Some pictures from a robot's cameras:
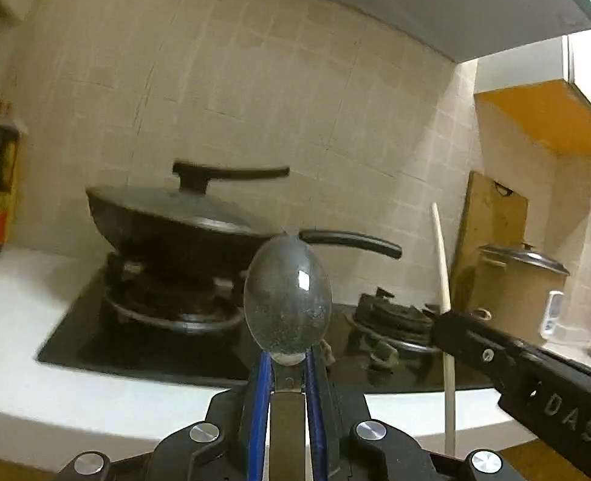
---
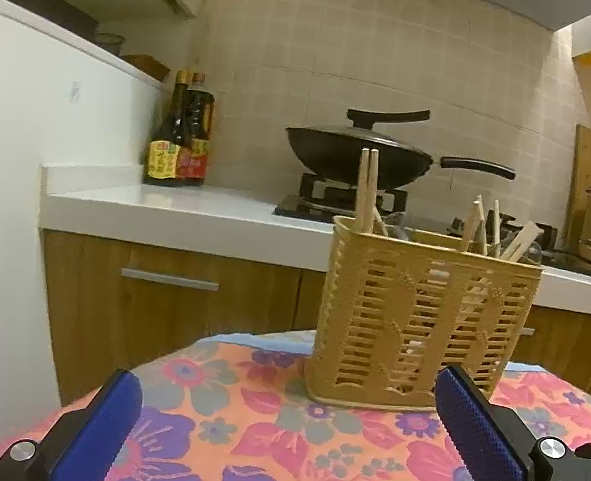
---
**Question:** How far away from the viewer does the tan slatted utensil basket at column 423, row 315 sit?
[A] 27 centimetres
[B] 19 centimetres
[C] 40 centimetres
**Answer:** A

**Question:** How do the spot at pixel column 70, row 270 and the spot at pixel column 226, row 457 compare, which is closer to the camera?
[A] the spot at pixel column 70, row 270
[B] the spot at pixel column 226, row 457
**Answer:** B

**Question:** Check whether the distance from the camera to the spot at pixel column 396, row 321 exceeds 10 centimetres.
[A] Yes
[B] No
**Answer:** A

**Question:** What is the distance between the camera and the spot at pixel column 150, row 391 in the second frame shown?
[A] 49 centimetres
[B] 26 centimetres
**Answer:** B

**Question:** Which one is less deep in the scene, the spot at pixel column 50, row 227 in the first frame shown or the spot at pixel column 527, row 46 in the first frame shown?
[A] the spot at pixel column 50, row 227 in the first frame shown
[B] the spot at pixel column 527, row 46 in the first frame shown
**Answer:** A

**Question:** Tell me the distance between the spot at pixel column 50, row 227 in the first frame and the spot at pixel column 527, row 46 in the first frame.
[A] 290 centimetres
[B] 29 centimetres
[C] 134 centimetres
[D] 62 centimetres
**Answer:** C

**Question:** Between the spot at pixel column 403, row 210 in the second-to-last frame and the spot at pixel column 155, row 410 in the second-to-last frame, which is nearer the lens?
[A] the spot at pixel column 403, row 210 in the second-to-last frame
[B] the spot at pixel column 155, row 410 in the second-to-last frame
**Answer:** B

